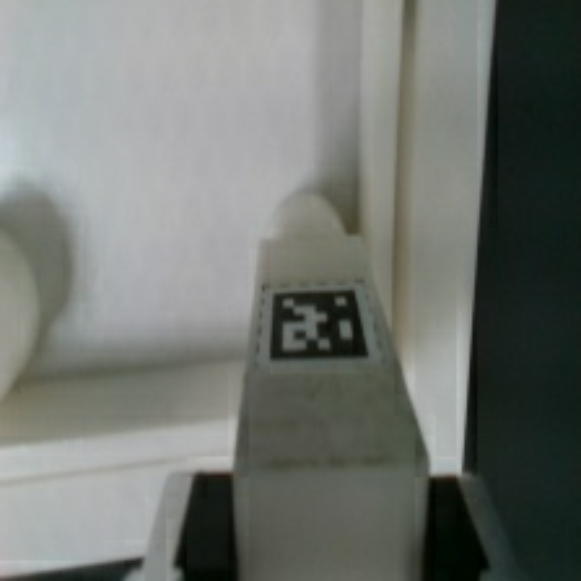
> I'm wondering how far the spot at (159,177) is from the spot at (530,328). (Unit: m)
Somewhere around 0.141 m.
> Give the range difference of the spot at (530,328) relative to the spot at (437,398). (Unit: m)
0.027 m farther.
> Quick one: depth of the spot at (499,317), in m?
Approximately 0.157 m.
